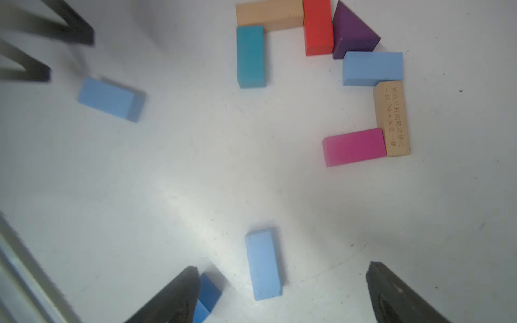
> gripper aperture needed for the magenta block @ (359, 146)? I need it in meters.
It's about 0.027 meters across.
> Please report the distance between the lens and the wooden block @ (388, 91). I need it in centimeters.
It's about 18.3 centimeters away.
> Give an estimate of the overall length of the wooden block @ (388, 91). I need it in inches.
Approximately 2.8 inches.
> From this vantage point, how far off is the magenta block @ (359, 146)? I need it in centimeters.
Around 17.7 centimeters.
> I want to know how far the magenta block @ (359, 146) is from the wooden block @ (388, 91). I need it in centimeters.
About 6.2 centimeters, straight-line.
